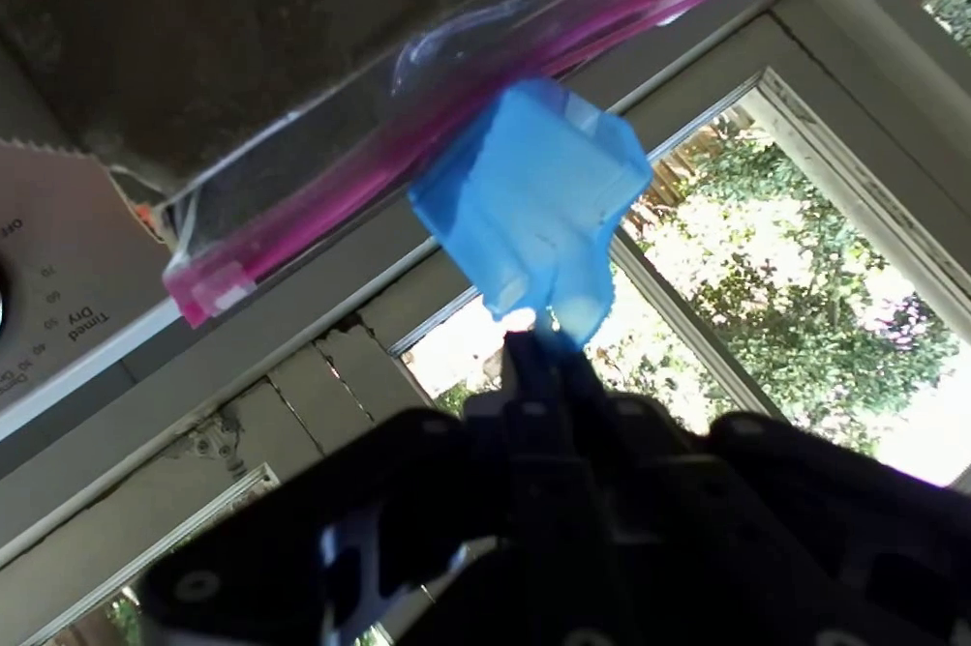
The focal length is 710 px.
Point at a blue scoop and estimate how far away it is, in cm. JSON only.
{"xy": [532, 185], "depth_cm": 15.7}
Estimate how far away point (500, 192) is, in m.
0.161
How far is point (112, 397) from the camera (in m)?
0.614
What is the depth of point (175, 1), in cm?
15.6
